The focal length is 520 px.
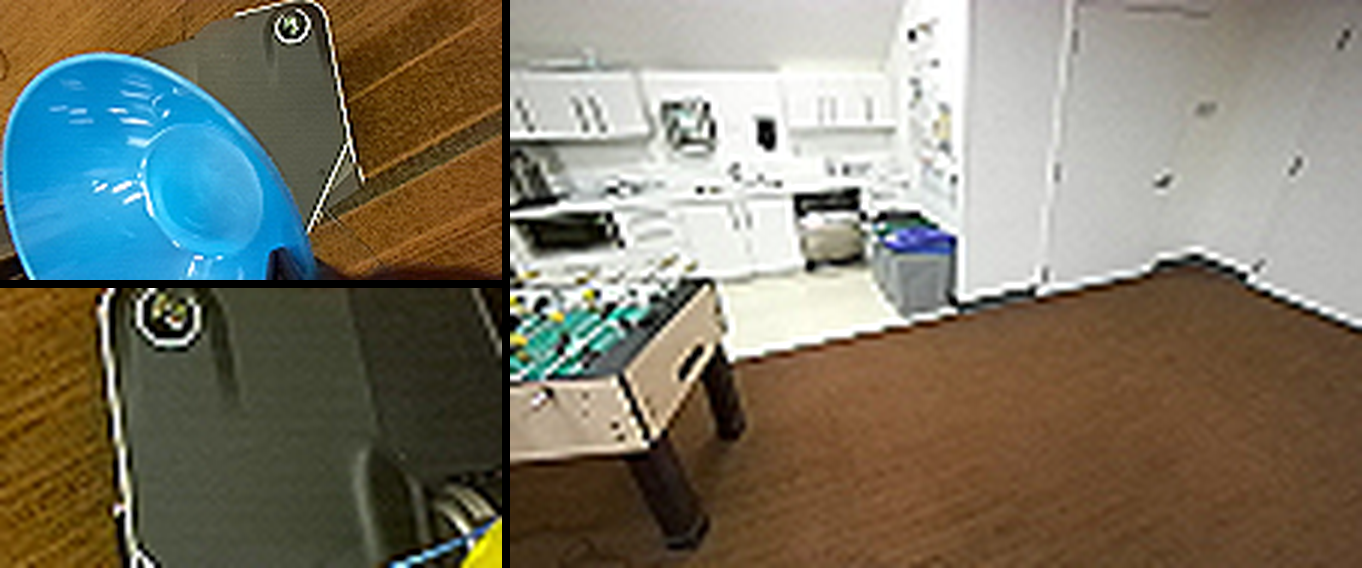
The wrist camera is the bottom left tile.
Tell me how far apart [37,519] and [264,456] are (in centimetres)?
40.1

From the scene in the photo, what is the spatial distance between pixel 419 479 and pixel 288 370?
0.507ft

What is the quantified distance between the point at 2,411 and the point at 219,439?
1.347 feet

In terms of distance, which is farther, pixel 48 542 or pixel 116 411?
pixel 48 542

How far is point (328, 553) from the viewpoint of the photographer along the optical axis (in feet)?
1.336

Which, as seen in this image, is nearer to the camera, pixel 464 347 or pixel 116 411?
pixel 116 411

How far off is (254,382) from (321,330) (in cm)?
8.5

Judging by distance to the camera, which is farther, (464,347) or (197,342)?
(464,347)

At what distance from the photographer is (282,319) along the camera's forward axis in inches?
18.63

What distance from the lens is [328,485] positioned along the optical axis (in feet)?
1.402

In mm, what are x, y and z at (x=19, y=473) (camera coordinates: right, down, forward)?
(-296, 61, 703)

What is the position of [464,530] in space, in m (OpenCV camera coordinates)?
(0.162, 0.078, 0.374)

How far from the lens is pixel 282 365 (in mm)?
458

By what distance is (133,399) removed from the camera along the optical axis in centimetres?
43.1

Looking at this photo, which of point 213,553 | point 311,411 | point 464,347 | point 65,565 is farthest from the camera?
point 65,565

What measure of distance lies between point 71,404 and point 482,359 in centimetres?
52.3

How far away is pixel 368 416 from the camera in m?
0.457

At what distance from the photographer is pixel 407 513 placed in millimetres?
416

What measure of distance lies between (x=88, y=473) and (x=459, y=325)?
19.69 inches

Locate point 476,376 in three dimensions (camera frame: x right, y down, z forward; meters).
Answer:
(0.238, -0.055, 0.529)

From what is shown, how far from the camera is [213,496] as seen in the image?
1.359 feet

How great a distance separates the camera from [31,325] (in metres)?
0.741

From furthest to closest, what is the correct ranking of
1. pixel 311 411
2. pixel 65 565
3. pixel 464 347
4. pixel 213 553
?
pixel 65 565, pixel 464 347, pixel 311 411, pixel 213 553
